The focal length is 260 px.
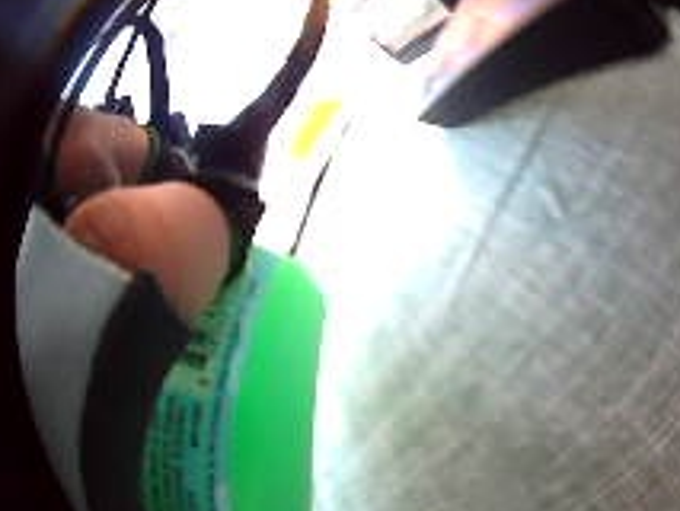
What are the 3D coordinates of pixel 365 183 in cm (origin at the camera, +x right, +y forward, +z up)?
(1.3, 14.3, 4.0)

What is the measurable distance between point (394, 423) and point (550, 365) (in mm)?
45

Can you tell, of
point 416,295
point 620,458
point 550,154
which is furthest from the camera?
point 416,295

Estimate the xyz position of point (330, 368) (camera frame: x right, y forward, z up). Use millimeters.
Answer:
(-6, 99, -44)

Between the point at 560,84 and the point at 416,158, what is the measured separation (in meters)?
0.065

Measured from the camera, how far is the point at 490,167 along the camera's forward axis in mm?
63

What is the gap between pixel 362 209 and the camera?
0.130 meters

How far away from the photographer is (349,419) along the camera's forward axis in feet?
0.253

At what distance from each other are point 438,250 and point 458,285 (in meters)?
0.014

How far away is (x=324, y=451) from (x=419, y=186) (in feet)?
0.357

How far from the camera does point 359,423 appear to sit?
0.237 ft

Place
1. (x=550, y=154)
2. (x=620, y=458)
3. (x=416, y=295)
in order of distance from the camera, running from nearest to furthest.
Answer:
1. (x=620, y=458)
2. (x=550, y=154)
3. (x=416, y=295)

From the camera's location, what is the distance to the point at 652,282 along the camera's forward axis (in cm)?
1.8

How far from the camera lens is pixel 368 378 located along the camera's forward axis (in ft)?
0.249

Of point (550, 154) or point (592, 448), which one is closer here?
point (592, 448)

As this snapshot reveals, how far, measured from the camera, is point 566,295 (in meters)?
0.033

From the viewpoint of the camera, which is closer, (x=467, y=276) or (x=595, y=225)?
(x=595, y=225)

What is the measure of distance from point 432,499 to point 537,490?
0.089 ft

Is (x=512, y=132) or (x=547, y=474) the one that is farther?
(x=512, y=132)

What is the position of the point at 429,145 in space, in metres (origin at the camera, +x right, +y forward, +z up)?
(0.035, 0.100, 0.047)

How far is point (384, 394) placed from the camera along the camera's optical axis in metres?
0.067

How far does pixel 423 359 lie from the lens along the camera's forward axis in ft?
0.197
